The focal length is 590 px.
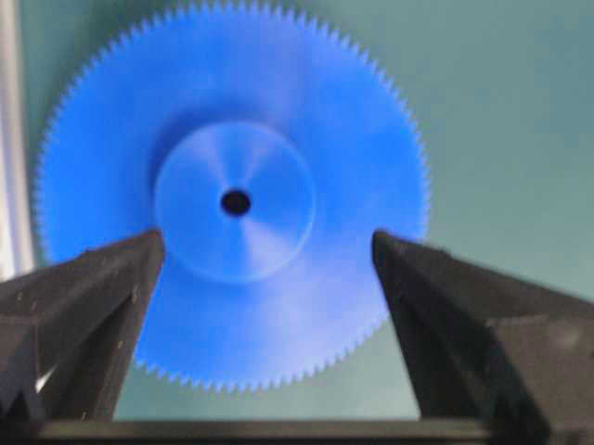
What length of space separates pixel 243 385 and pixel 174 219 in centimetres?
7.3

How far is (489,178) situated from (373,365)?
97mm

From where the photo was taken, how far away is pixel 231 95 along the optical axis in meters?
0.219

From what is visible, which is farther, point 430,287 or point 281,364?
point 281,364

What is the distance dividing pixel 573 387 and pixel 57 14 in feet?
0.772

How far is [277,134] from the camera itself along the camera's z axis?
0.217 metres

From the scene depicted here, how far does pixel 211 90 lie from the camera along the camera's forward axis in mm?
219

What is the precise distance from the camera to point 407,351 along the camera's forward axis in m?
0.138

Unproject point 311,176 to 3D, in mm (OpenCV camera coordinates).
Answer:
(9, -16, 222)

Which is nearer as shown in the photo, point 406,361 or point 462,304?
point 462,304

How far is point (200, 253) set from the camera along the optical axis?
0.710 ft

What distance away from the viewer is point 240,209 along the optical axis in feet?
0.711

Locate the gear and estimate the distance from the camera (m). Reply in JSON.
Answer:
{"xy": [237, 148], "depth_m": 0.215}

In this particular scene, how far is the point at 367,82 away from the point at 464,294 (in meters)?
0.133

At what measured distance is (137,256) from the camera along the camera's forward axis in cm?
14.2

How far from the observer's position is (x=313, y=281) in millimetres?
227

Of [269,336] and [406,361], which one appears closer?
[406,361]

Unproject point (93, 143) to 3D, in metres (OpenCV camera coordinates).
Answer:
(-0.072, -0.028, 0.220)
